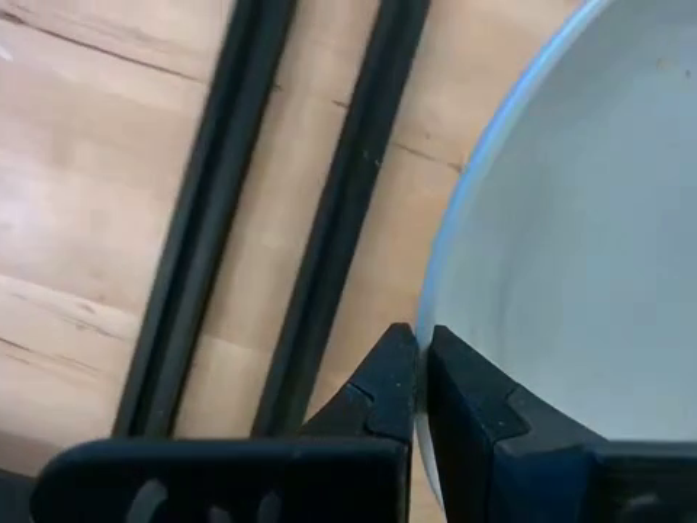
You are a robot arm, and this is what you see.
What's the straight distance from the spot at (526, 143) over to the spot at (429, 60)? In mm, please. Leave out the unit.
123
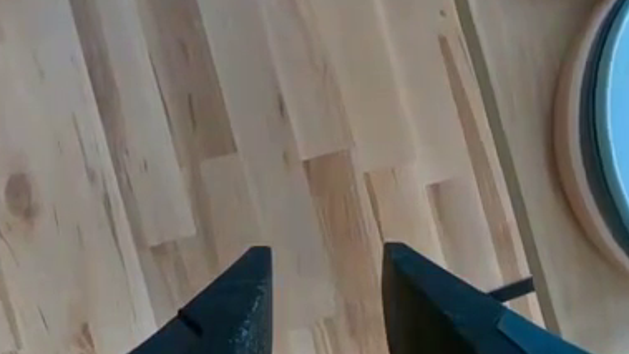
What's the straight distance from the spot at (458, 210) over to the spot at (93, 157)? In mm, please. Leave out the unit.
281
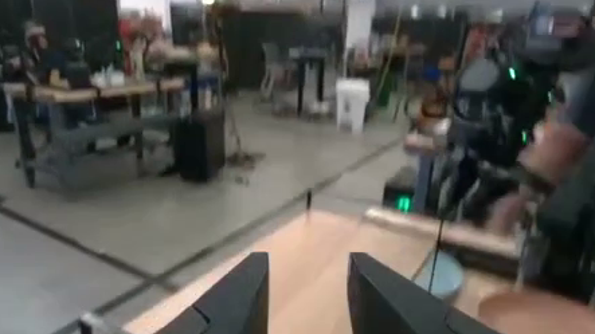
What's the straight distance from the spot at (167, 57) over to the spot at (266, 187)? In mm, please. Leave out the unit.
1565
